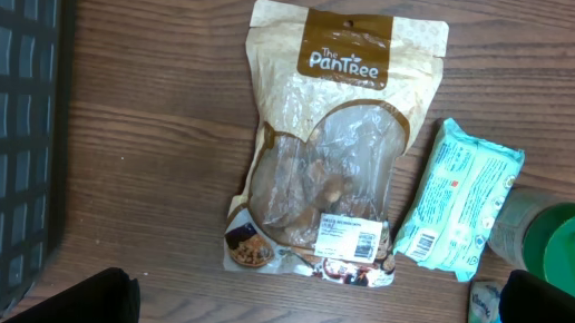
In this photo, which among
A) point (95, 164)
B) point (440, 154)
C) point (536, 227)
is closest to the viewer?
point (536, 227)

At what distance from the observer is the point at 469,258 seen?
0.975ft

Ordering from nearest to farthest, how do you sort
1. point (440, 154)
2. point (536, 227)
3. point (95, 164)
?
point (536, 227), point (440, 154), point (95, 164)

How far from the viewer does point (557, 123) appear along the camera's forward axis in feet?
1.00

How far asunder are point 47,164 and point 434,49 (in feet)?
1.00

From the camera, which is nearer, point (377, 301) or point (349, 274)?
point (349, 274)

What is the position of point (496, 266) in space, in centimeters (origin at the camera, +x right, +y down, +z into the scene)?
(19.3, 9.7, 32.1)

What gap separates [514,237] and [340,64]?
0.19m

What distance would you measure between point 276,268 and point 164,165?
0.430ft

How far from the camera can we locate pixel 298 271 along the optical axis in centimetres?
30.0

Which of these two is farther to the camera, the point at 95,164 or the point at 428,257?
the point at 95,164

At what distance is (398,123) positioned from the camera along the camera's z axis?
0.919 feet

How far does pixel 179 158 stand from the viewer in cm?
31.6

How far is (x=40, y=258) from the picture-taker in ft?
0.92

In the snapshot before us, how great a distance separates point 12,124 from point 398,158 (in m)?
0.28

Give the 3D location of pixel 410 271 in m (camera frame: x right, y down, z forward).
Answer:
(0.113, 0.100, 0.324)

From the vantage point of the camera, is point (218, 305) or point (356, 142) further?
point (218, 305)

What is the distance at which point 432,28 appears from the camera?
0.28 metres

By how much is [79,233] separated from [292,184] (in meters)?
0.20

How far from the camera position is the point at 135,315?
99 millimetres

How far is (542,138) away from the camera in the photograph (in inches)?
12.06

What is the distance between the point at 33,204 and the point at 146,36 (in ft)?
0.50

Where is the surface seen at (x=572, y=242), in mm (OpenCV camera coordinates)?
(193, 55, 232)
